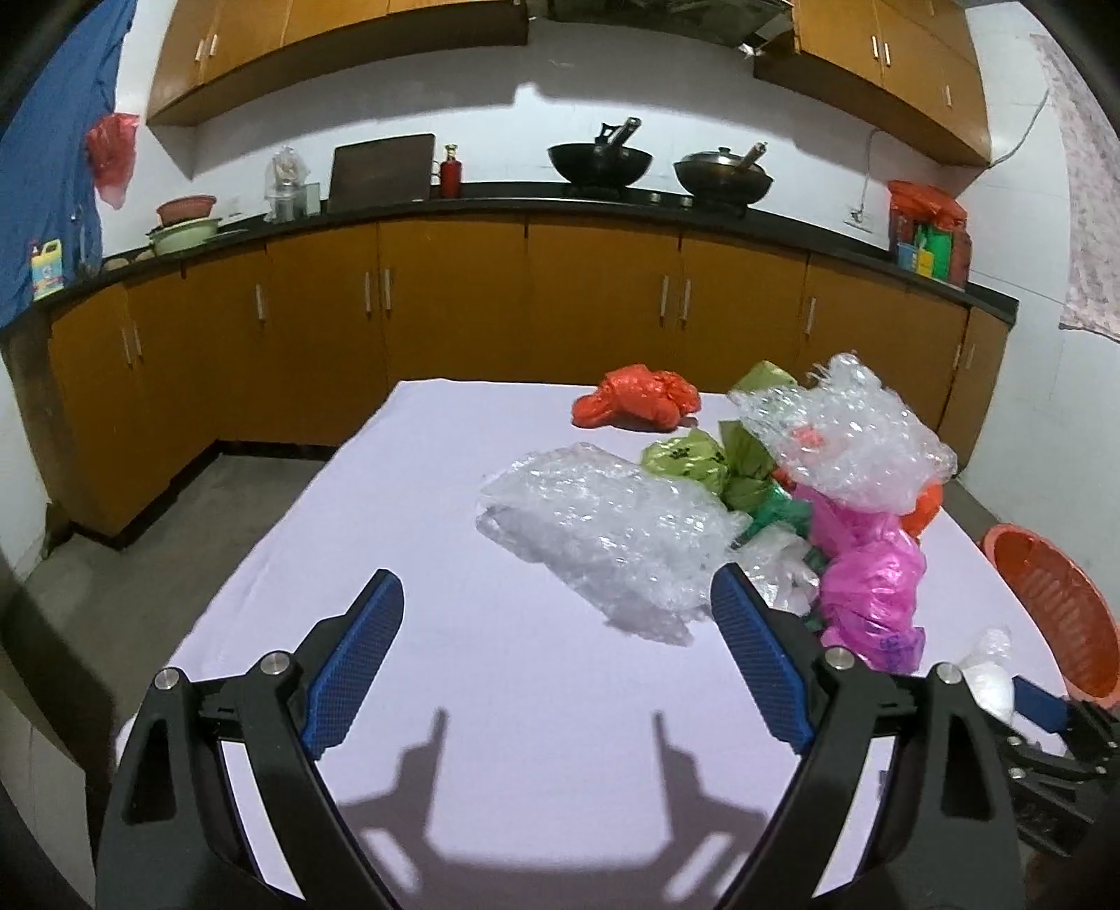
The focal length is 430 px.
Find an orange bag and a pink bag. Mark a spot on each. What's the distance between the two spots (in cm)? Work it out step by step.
Orange bag: at (634, 405), depth ≈ 40.0 cm
Pink bag: at (872, 589), depth ≈ 14.3 cm
Offset across the image ≈ 12.2 cm
Depth offset = 40.0 - 14.3 = 25.7 cm
Total distance = sqrt(offset across the image^2 + depth offset^2) = sqrt(12.2^2 + 25.7^2) = 28.4 cm
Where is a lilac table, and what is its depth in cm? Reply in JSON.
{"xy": [435, 533], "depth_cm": 26.9}
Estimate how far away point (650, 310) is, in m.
1.025
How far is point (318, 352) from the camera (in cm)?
105.7
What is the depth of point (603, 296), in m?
1.011
